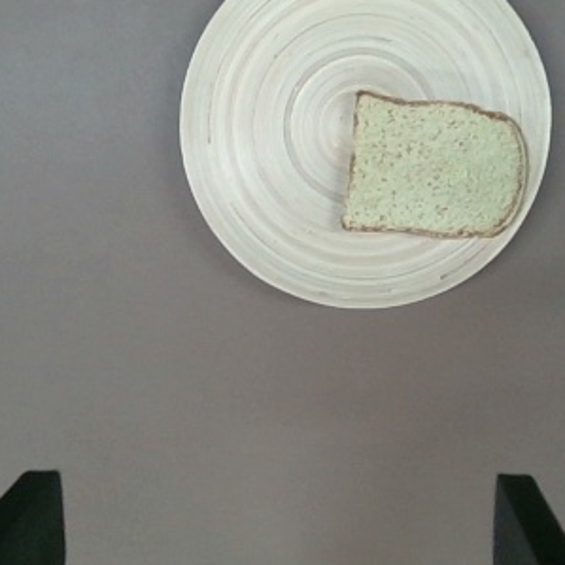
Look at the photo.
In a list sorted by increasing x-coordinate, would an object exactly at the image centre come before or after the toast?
before
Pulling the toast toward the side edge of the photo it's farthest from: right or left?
left
